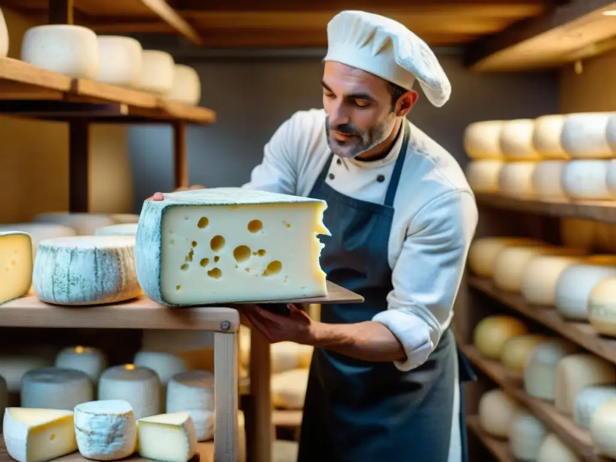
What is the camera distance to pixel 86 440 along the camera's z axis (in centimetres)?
132

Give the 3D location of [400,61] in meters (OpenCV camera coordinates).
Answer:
(0.21, -0.38, 1.73)

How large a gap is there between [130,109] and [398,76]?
951 mm

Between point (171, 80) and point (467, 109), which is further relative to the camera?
point (467, 109)

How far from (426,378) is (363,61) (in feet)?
2.79

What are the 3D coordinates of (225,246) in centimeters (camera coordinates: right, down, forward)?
(-14, 3, 132)

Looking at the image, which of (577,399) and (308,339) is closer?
(308,339)

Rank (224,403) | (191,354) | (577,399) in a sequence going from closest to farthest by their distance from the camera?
(224,403) < (191,354) < (577,399)

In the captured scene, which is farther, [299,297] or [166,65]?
[166,65]

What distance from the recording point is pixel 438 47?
143 inches

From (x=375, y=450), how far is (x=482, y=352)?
61.5 inches

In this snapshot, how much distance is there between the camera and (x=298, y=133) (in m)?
2.14

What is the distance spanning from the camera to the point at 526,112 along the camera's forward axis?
377 centimetres

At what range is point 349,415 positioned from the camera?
2.05 metres

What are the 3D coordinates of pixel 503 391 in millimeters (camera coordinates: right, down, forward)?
(843, 692, 3305)

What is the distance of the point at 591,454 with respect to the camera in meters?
2.29

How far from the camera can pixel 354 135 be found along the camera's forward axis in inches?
71.3

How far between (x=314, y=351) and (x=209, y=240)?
1020 mm

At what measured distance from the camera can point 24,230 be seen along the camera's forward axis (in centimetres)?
171

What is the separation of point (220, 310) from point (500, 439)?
2.34m

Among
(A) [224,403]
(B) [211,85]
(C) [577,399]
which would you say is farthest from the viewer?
(B) [211,85]

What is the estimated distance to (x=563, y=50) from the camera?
123 inches

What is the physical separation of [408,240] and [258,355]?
2.18 feet
